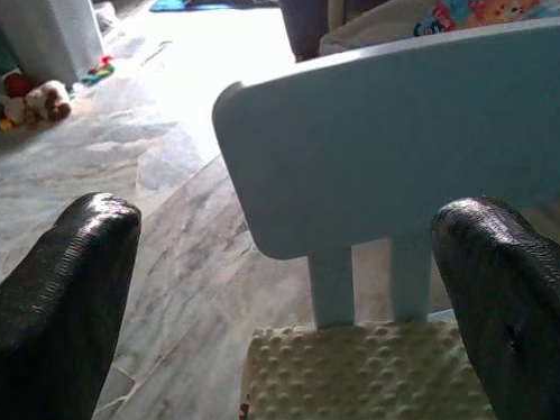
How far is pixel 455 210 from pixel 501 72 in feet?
1.156

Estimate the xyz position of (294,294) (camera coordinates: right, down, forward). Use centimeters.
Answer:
(3.0, 17.4, 94.8)

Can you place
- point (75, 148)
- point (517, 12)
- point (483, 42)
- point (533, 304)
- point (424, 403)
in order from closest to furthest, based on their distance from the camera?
point (533, 304) < point (483, 42) < point (424, 403) < point (517, 12) < point (75, 148)

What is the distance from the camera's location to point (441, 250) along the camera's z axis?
3.95 inches

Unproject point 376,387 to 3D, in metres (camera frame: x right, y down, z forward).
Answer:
(0.097, 0.180, 0.472)

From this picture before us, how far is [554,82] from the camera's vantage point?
0.410 m

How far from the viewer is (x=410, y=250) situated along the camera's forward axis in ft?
1.595

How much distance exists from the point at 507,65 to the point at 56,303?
420 millimetres

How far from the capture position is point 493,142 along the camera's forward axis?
0.429 meters

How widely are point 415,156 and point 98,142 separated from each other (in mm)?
1164

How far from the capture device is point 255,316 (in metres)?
0.924

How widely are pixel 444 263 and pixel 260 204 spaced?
0.318 m

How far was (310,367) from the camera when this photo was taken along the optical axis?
0.492 metres

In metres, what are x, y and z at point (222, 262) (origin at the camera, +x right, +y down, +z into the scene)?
(-0.127, 0.116, 1.016)

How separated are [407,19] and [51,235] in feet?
4.512

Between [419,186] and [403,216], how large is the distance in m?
0.033

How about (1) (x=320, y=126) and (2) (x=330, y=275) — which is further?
(2) (x=330, y=275)

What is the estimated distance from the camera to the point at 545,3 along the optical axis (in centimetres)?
110.1

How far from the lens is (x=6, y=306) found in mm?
61

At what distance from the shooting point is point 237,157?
38.2 cm

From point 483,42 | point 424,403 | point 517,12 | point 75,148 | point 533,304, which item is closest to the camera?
point 533,304

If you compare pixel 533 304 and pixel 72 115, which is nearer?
pixel 533 304

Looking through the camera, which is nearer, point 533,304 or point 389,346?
point 533,304
